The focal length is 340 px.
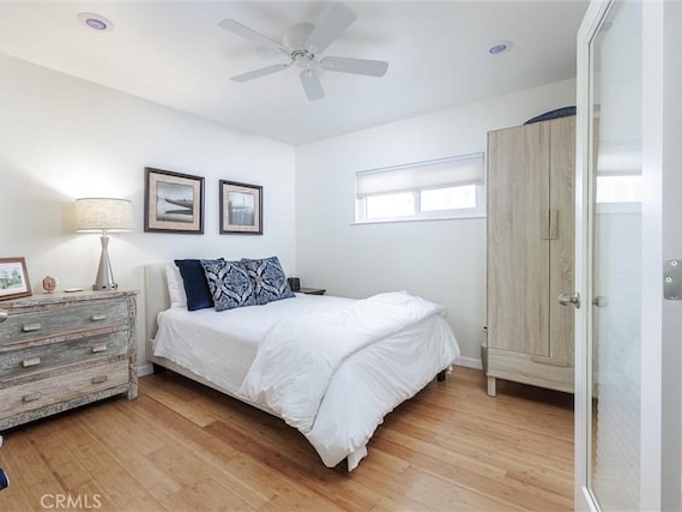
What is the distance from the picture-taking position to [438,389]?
109 inches

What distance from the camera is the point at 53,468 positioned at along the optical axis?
5.53 ft

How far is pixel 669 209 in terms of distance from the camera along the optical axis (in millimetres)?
722

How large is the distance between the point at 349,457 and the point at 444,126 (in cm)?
305

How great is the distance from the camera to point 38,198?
2412 mm

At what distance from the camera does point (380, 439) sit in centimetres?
201

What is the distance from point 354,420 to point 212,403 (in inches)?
52.9

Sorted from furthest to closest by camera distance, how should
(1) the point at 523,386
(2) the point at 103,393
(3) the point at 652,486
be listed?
(1) the point at 523,386, (2) the point at 103,393, (3) the point at 652,486

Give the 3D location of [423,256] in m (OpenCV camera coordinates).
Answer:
(0.85, 0.00, 3.53)

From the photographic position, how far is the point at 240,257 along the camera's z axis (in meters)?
3.86

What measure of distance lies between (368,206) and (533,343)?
7.42 feet

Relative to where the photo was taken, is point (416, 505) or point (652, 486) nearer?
point (652, 486)

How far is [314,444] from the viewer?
1.60 m

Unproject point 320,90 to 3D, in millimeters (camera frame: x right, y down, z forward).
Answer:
(-150, -1184, 2408)

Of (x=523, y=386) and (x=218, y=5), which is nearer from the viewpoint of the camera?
(x=218, y=5)

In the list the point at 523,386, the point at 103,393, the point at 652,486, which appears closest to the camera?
the point at 652,486

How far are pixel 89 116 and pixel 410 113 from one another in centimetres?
291

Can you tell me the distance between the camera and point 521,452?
75.0 inches

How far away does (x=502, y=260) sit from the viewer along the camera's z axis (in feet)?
8.57

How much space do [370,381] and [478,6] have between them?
219cm

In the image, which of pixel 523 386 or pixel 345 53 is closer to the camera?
pixel 345 53

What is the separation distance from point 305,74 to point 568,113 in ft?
6.18

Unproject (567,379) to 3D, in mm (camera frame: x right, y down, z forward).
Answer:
(1533, 839, 2357)
